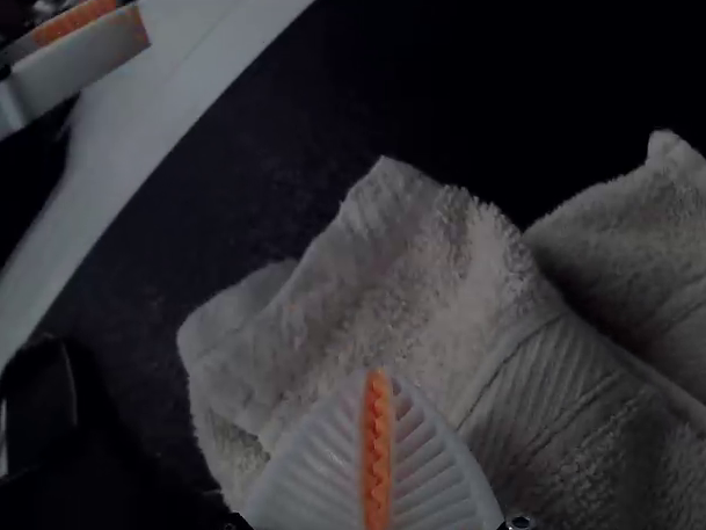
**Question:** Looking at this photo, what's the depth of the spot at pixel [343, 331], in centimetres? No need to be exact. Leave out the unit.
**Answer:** 19

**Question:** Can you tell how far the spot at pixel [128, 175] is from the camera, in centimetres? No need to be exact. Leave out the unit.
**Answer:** 50

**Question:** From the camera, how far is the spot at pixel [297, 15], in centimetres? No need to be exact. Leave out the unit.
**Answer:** 42

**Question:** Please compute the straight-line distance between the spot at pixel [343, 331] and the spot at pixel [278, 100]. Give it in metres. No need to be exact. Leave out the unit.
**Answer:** 0.22

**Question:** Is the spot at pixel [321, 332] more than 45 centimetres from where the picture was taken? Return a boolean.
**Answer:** false

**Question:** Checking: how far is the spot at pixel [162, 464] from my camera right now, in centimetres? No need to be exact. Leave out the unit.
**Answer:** 27

